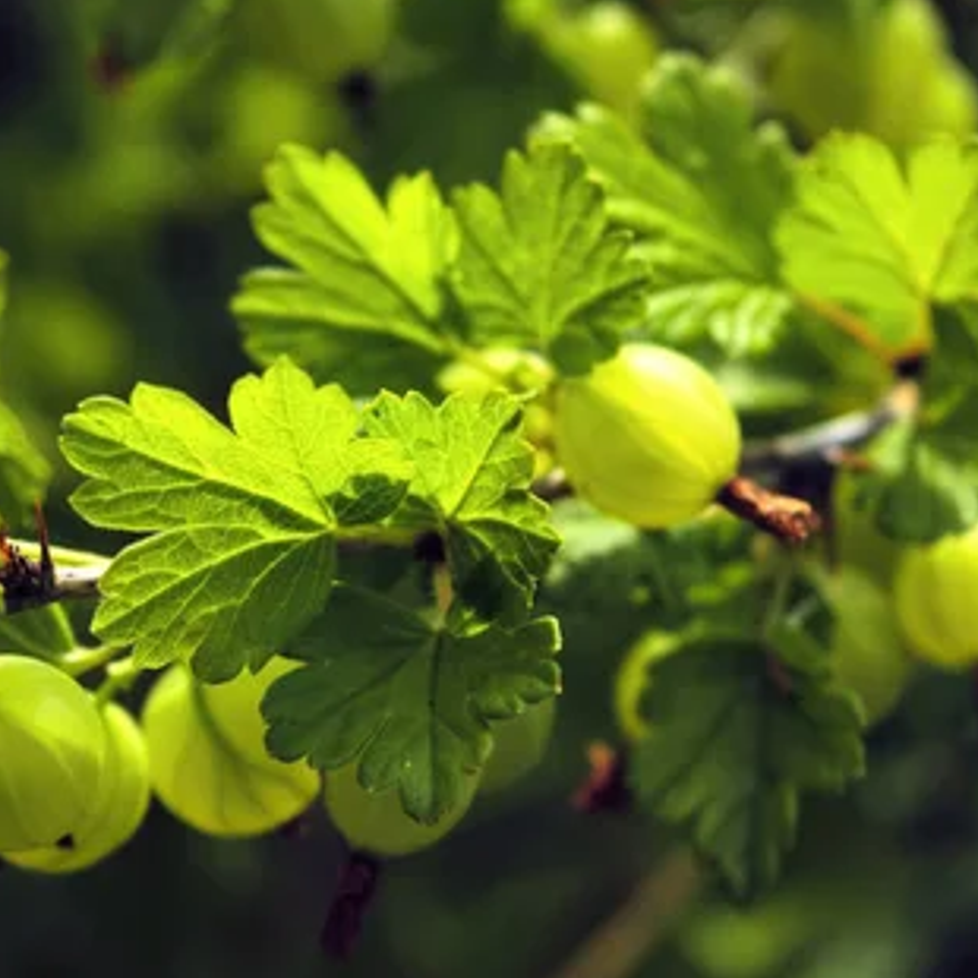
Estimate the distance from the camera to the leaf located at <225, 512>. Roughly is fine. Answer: Somewhere near 25 centimetres.
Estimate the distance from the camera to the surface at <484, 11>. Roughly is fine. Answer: Somewhere near 34 centimetres.
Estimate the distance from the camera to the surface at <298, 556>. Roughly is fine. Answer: Somewhere near 25 centimetres.
